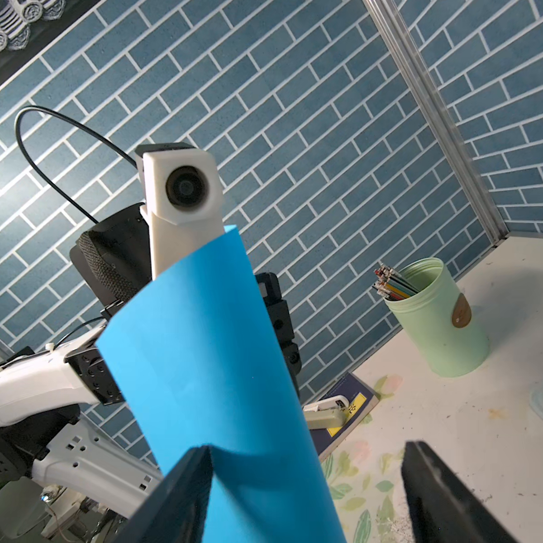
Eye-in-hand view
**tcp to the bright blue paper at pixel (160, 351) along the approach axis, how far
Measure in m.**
0.010 meters.

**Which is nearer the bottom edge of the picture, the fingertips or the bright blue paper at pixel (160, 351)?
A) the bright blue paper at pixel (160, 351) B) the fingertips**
B

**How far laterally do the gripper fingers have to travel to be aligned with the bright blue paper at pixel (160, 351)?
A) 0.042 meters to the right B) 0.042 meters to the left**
B

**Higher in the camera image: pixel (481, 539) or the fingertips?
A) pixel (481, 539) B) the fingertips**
B

